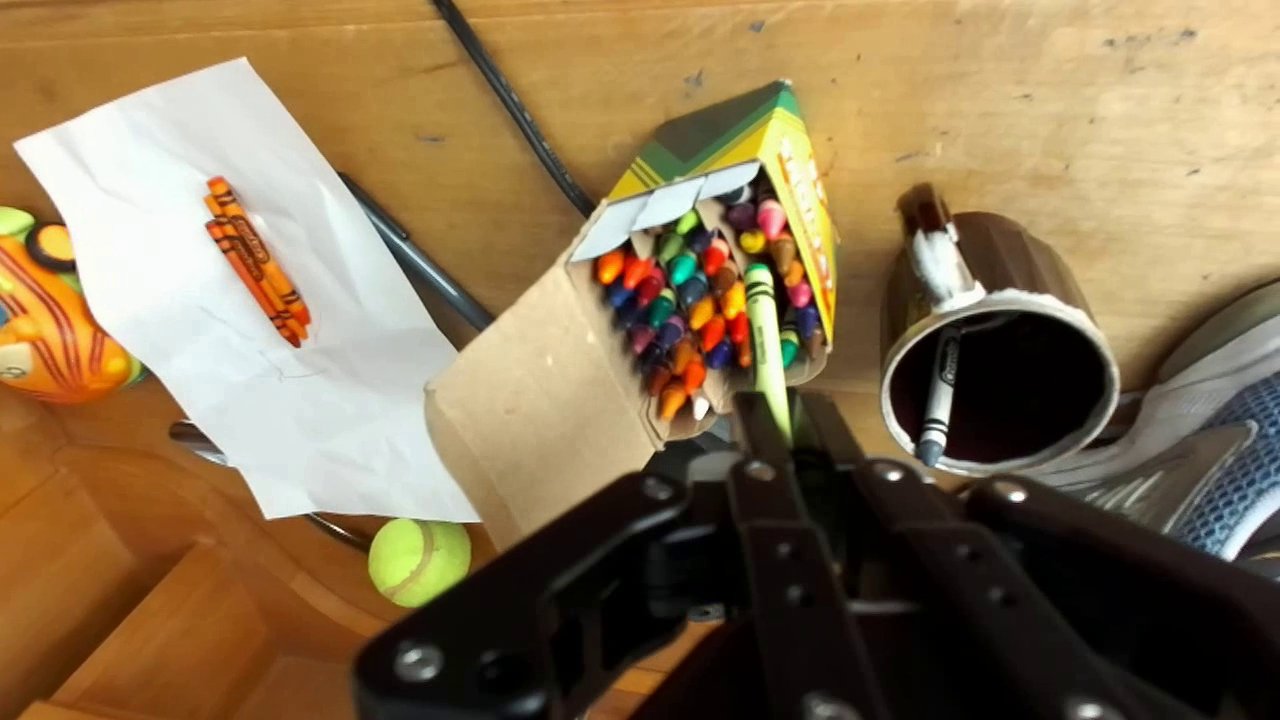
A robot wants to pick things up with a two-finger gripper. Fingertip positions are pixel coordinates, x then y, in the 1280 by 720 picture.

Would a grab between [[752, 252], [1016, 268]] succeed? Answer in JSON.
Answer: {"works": false, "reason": "finger_hits_object"}

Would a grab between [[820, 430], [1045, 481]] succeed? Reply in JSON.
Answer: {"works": false, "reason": "slips"}

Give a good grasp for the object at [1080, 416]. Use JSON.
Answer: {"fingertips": [[858, 316], [1126, 343]]}

